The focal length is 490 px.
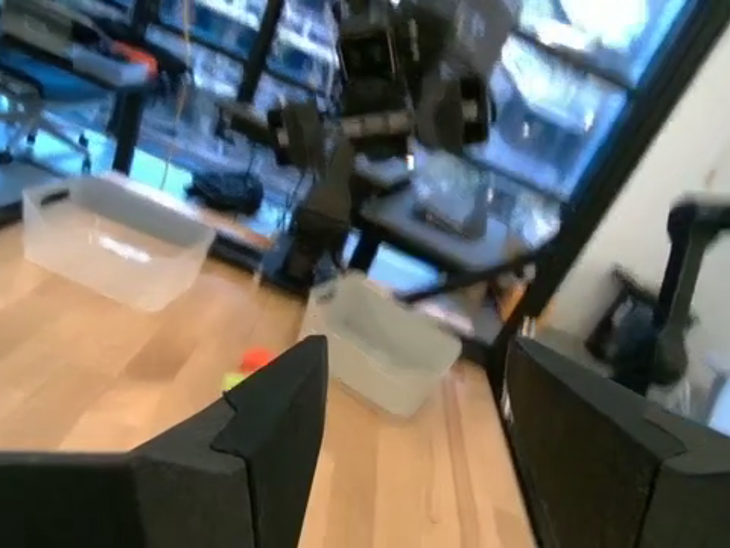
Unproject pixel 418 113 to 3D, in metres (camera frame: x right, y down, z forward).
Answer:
(0.047, -0.140, 0.429)

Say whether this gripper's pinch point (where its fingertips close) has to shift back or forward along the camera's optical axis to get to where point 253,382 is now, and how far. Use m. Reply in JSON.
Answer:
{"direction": "back", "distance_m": 0.027}

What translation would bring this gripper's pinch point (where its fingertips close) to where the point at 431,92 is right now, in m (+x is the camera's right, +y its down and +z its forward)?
(0.048, -0.181, 0.327)

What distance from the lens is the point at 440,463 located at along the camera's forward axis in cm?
58.4

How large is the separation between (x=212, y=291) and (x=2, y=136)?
311.0 cm

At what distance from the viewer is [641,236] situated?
121.54 inches

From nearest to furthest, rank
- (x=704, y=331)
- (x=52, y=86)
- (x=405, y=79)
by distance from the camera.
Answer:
(x=405, y=79) < (x=52, y=86) < (x=704, y=331)

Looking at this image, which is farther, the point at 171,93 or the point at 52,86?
the point at 52,86

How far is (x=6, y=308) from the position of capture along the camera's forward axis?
0.522 m

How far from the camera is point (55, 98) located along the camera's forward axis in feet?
9.309

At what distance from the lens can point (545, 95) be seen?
3.374 m

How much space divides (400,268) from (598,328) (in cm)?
284.7

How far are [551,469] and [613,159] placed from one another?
28.36 inches

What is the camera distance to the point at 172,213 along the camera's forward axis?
0.750 m

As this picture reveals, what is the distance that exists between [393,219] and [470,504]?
741 mm

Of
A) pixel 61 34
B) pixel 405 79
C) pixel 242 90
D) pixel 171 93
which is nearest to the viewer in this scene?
pixel 405 79

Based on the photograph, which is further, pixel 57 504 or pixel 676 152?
pixel 676 152

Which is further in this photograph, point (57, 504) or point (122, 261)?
point (122, 261)

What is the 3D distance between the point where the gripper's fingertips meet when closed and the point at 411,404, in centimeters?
51.9

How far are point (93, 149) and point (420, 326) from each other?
325.1cm

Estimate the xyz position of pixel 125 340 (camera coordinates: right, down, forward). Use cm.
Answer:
(-27.1, 7.5, 55.5)

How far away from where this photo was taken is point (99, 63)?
1868 mm

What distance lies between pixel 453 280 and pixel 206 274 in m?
0.391

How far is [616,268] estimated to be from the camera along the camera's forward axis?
3.323 m

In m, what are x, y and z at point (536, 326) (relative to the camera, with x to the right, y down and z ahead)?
(0.281, 0.086, 0.802)

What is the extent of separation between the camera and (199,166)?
11.017 feet

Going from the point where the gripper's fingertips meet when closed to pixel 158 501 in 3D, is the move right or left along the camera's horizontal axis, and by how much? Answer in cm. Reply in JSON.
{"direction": "left", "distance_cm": 2.8}
